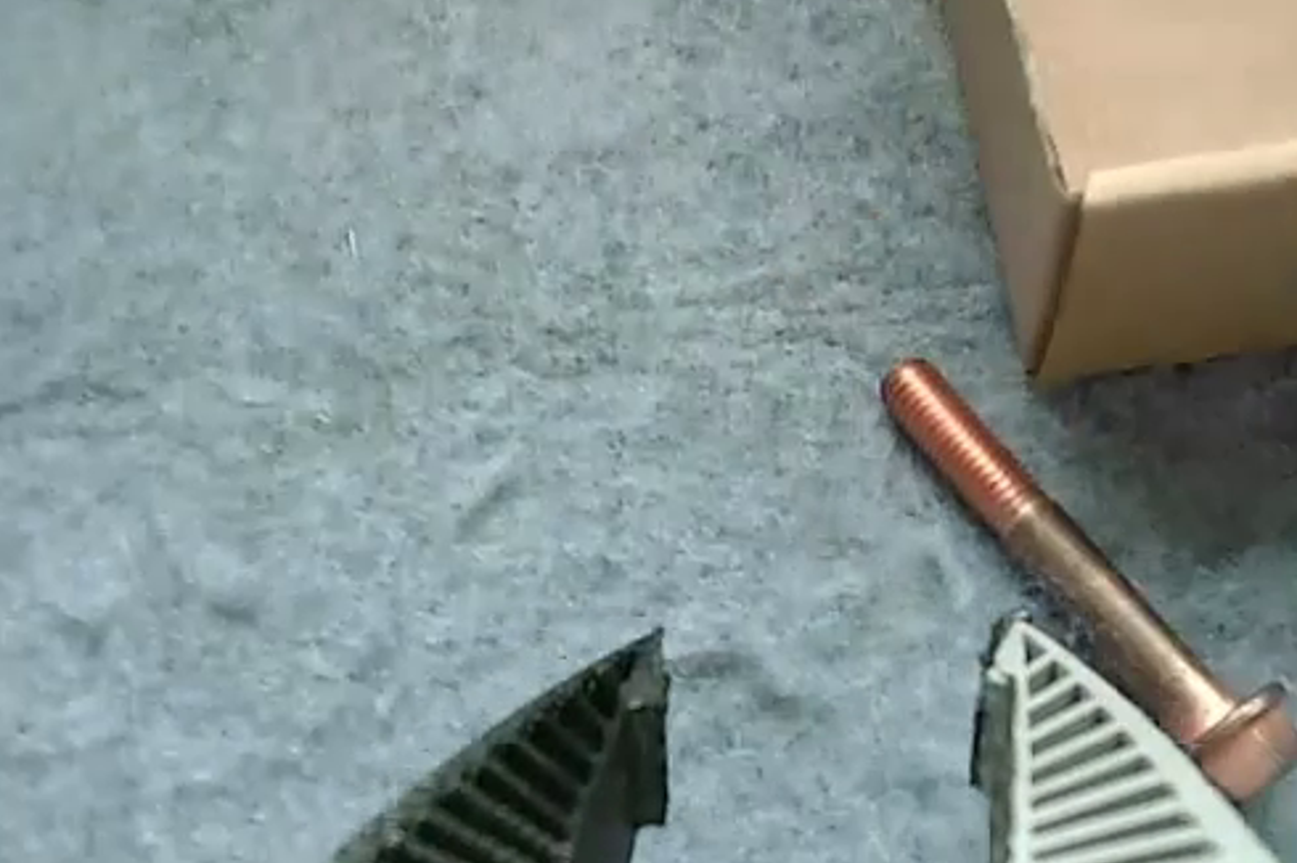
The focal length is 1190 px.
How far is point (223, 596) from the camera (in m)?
0.19
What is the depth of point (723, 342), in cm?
19.0
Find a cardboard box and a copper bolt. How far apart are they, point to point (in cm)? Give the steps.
Cardboard box: at (1274, 91), depth ~ 18.6 cm
Copper bolt: at (1245, 742), depth ~ 14.8 cm
Difference in the image plane ~ 9.5 cm
Depth difference = 18.6 - 14.8 = 3.8 cm
Distance = sqrt(difference in the image plane**2 + depth difference**2) = sqrt(9.5**2 + 3.8**2) = 10.2 cm
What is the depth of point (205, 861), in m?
0.18
